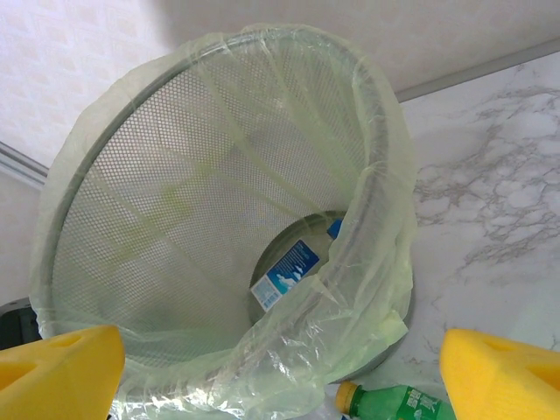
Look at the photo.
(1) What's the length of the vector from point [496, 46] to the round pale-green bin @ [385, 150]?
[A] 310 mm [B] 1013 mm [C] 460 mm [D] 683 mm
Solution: C
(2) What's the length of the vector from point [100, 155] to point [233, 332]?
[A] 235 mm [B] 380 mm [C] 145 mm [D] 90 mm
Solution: A
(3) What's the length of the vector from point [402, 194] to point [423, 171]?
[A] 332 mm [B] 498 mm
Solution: A
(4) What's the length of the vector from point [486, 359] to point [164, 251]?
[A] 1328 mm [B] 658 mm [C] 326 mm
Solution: C
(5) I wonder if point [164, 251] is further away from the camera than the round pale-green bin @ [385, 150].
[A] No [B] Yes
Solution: B
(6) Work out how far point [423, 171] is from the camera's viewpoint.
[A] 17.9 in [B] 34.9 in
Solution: A
